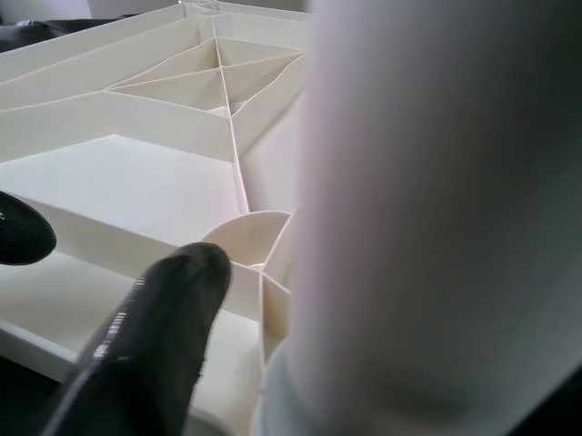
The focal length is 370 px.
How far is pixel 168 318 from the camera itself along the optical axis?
0.211 feet

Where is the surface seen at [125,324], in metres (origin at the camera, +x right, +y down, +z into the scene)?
(-0.028, 0.019, 0.061)

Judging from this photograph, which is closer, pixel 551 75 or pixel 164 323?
pixel 551 75

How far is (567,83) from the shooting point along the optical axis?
5.0 cm

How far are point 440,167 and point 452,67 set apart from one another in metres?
0.025

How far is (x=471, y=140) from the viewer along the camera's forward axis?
65 mm

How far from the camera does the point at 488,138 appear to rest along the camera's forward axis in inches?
2.50

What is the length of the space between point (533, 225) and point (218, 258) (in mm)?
68

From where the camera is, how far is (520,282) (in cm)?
6.9

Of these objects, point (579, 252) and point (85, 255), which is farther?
point (85, 255)

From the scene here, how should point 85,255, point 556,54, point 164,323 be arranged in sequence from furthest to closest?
point 85,255
point 164,323
point 556,54

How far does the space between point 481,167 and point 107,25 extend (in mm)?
327

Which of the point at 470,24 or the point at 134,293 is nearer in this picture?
the point at 470,24

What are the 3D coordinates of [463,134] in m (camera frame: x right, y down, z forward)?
(0.031, -0.014, 0.066)

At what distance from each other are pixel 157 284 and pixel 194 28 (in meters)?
0.354

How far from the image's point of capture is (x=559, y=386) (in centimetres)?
6.6

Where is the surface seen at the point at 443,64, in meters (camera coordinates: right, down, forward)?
(0.020, -0.020, 0.049)

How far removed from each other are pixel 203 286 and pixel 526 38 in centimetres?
6.7

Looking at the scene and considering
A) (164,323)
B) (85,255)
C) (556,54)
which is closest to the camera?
(556,54)

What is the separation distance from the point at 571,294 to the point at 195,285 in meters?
0.075

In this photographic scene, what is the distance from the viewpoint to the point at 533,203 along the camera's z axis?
6.2 centimetres

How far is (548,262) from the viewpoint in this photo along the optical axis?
0.068m

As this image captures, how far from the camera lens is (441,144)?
0.229 ft
